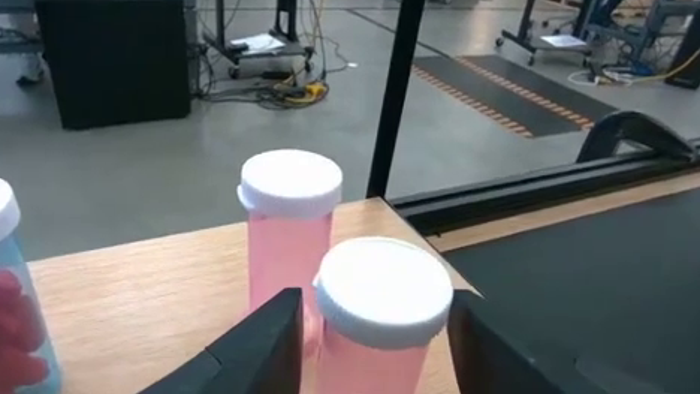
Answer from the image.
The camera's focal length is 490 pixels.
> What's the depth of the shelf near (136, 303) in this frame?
0.16 meters
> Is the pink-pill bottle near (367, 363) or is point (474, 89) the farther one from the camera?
point (474, 89)
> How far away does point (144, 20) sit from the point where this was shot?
2.08 meters
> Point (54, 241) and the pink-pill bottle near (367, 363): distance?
1.73 meters
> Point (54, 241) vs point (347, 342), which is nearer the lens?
point (347, 342)
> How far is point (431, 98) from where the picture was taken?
2.98 meters
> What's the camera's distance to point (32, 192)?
1.73 meters
